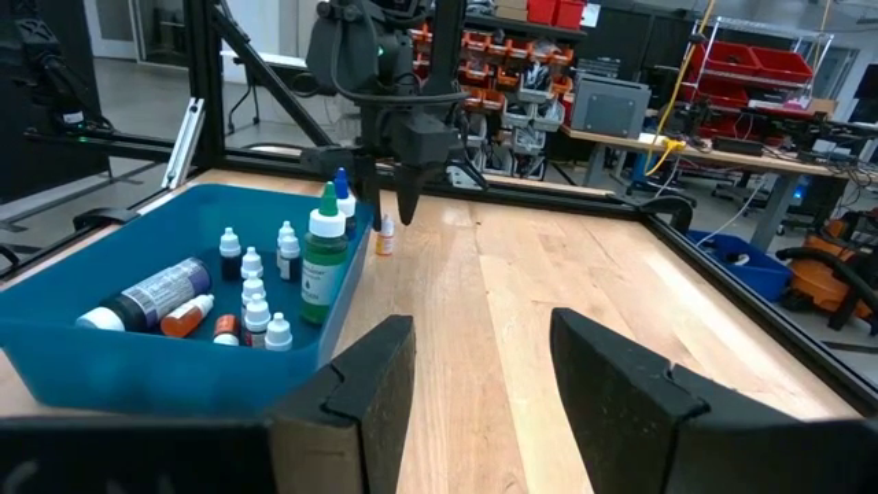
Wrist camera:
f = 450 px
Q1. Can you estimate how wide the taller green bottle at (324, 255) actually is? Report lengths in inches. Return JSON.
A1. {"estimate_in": 1.3}

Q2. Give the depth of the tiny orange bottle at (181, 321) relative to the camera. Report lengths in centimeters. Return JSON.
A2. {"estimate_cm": 31.9}

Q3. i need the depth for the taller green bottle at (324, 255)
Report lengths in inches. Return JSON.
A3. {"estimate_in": 13.7}

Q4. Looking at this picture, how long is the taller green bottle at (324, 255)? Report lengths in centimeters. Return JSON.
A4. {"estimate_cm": 11.6}

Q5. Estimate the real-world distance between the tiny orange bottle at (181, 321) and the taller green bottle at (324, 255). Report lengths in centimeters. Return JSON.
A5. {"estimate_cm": 11.1}

